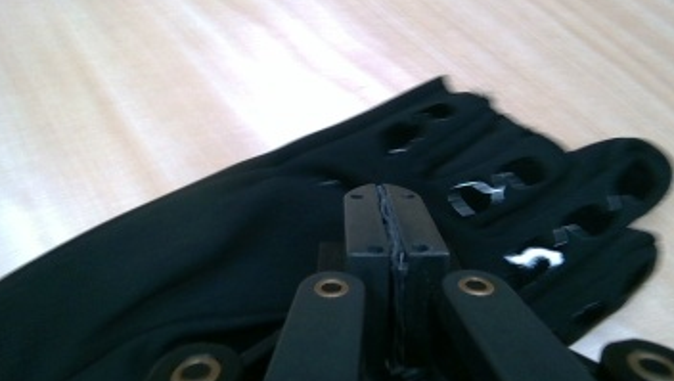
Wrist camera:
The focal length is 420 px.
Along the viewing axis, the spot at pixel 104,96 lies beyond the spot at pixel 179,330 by 0.06 m.
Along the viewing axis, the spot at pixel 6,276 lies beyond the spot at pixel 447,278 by 0.04 m.
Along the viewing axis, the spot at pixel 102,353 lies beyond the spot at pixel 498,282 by 0.03 m.
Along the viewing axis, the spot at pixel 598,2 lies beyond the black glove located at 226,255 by 0.08 m.
